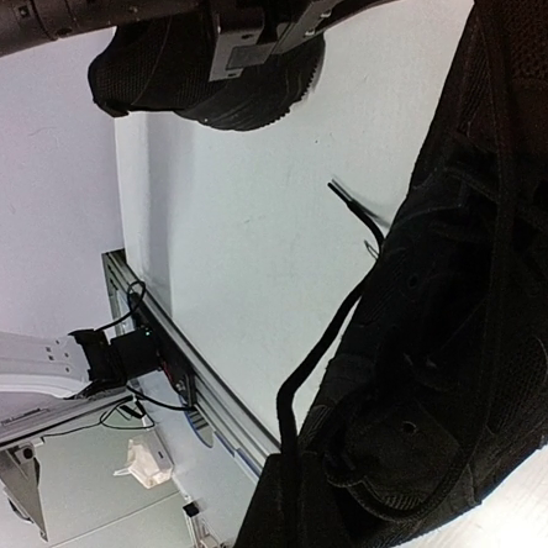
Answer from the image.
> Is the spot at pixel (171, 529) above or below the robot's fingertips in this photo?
below
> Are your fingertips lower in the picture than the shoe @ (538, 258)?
yes
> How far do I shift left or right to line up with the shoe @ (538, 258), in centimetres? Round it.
right 5
